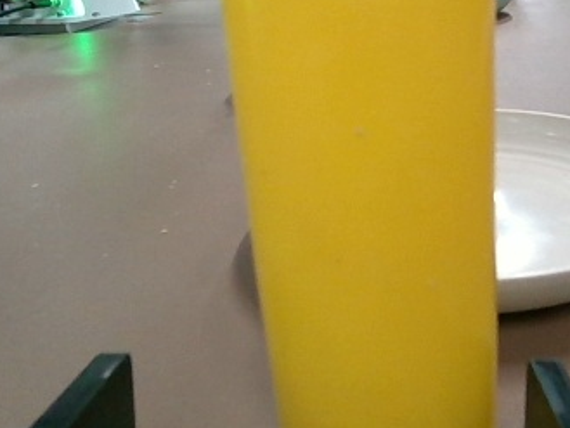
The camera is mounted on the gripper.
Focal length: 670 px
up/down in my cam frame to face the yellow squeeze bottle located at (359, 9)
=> Aiming the end effector at the yellow squeeze bottle located at (359, 9) requires, in the camera image, a move up.
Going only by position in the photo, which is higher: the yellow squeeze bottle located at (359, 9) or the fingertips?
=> The yellow squeeze bottle located at (359, 9) is higher in the photo.
